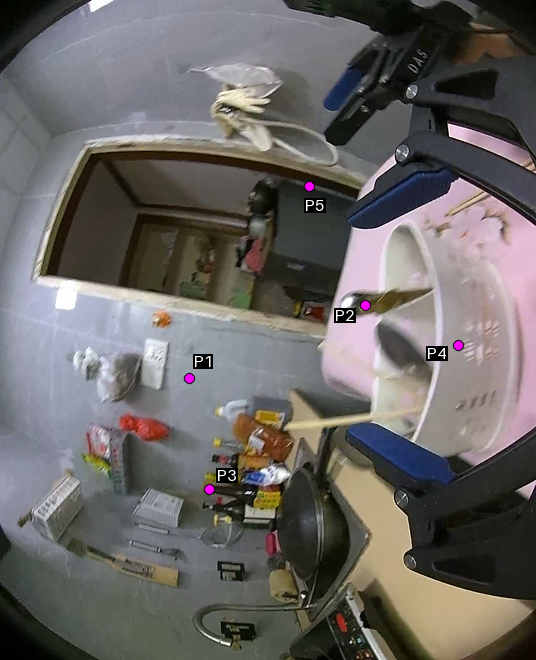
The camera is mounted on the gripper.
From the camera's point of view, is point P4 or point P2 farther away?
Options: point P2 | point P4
point P2
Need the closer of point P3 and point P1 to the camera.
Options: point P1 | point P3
point P3
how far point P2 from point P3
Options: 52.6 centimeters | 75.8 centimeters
75.8 centimeters
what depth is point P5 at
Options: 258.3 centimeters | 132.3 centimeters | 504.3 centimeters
132.3 centimeters
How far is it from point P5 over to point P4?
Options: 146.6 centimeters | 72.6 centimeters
146.6 centimeters
